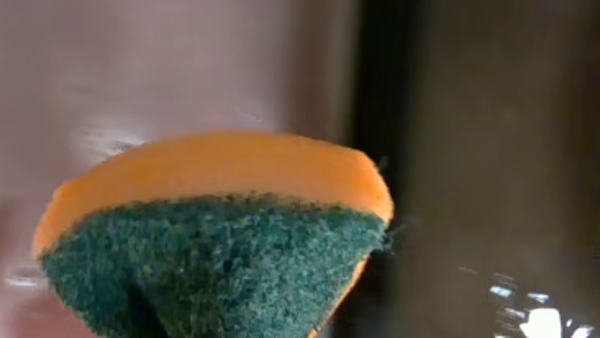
<question>What's the camera depth reading for the spot at (77, 271), in m?</question>
<answer>0.073 meters</answer>
<question>In this photo, does the sponge at (212, 281) lie less than 0.05 meters from the point the shot was taken from? Answer yes or no.</question>
<answer>No</answer>
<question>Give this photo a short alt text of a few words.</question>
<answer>Close-up of an orange and green sponge</answer>
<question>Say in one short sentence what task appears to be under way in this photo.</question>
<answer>A sponge seems to be being handled, perhaps for wiping or cleaning.</answer>
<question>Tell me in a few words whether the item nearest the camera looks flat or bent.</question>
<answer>Bent, as if squeezed</answer>
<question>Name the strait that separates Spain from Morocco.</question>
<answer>Strait of Gibraltar</answer>
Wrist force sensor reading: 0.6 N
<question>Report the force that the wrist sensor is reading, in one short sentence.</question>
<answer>The wrist force sensor reads 0.6 N.</answer>
